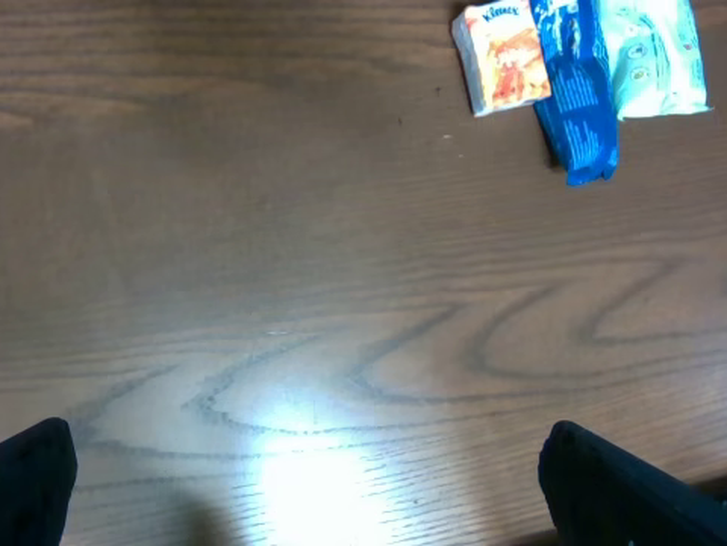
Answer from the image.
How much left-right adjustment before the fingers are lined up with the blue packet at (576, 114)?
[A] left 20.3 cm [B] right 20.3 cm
B
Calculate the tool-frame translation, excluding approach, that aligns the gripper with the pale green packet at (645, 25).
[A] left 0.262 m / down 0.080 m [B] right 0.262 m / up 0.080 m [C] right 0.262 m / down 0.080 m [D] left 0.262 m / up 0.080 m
B
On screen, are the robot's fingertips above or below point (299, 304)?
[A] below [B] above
A
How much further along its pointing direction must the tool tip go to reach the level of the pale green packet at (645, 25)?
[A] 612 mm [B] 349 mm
B
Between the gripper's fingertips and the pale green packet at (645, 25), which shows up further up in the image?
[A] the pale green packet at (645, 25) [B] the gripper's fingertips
A
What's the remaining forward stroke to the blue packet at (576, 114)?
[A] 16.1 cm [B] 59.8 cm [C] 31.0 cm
C
